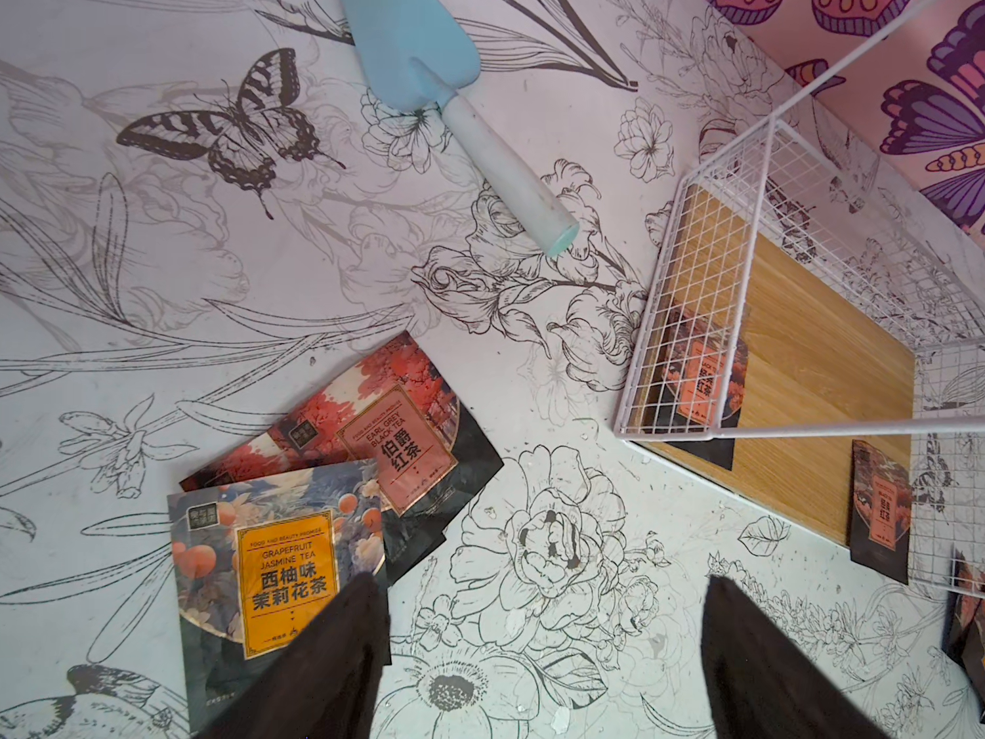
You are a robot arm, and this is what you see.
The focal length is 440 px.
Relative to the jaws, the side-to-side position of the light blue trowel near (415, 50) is 8 centimetres to the left.
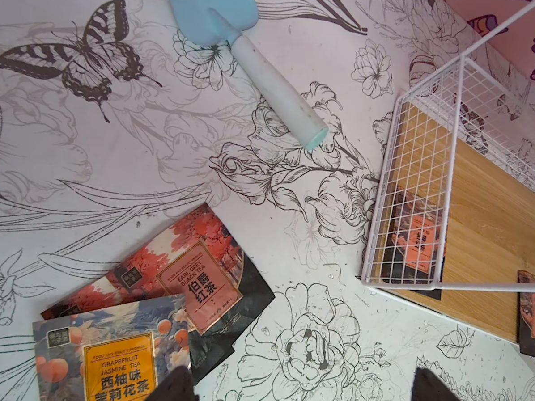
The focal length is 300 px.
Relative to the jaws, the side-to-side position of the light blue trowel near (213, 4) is 8 centimetres to the left.
